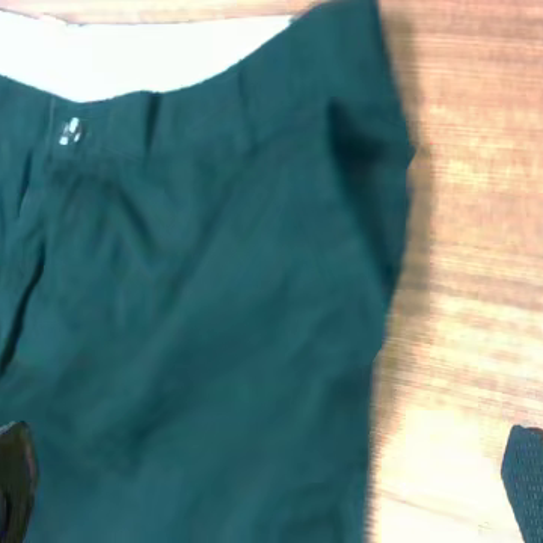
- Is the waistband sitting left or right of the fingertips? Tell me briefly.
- Going by the photo, right.
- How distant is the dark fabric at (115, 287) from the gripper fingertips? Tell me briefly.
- Something like 8.3 inches.
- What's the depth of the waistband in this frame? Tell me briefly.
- Close to 10.2 inches.
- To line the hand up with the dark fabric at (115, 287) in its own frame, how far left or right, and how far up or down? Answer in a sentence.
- The gripper should go 3.8 inches to the left and 2.2 inches down.
